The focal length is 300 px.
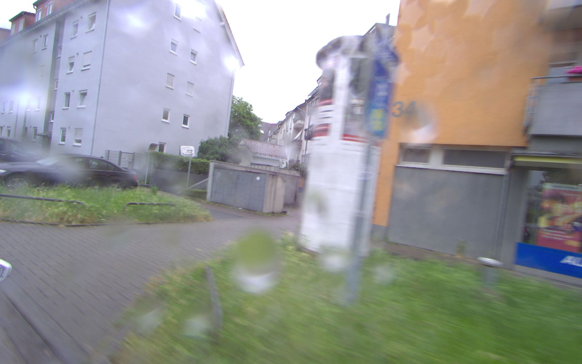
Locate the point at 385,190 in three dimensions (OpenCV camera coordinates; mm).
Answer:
(3007, 25, 9673)

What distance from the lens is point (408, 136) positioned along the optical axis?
9.35 metres

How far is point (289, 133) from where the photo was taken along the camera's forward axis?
54883 mm

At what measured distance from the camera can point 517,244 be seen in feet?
24.7

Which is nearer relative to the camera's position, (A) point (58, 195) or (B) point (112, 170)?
(A) point (58, 195)

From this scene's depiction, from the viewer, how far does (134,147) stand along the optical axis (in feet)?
75.5

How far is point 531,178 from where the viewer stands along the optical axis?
746cm

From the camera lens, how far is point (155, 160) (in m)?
18.0

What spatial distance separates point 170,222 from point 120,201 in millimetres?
1342

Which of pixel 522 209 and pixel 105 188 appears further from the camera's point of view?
pixel 105 188

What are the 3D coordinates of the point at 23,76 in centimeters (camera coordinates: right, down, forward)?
(-2728, -1112, 3038)

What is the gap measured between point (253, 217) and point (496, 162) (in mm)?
7720

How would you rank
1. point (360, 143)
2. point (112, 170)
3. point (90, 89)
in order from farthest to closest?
1. point (90, 89)
2. point (112, 170)
3. point (360, 143)

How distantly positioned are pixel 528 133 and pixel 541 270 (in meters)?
3.27

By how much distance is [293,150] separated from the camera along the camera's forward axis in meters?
52.5

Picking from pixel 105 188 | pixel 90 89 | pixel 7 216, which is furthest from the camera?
pixel 90 89

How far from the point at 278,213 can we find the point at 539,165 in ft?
28.9

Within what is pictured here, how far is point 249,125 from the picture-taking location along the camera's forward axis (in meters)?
51.4

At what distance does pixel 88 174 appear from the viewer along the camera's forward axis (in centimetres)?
1044

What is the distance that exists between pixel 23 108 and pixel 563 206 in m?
41.2

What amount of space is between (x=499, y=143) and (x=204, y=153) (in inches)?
861

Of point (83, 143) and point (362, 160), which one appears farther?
point (83, 143)

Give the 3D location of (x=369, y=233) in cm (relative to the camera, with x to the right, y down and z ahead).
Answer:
(82, 44, 317)
